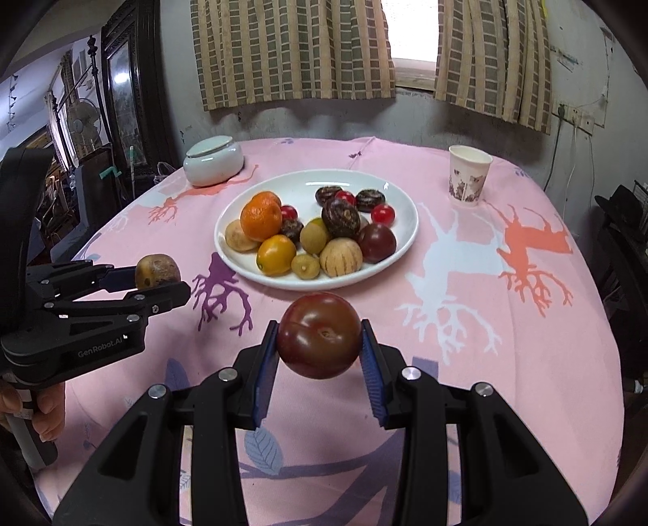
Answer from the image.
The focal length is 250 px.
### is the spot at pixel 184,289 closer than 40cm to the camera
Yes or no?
Yes

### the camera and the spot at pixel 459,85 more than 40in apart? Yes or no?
No

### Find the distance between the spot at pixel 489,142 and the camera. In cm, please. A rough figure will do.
75cm

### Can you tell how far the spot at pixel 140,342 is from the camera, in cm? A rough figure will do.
10cm

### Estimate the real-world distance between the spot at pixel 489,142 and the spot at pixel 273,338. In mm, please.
1086mm

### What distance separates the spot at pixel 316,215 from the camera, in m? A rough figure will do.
0.34m

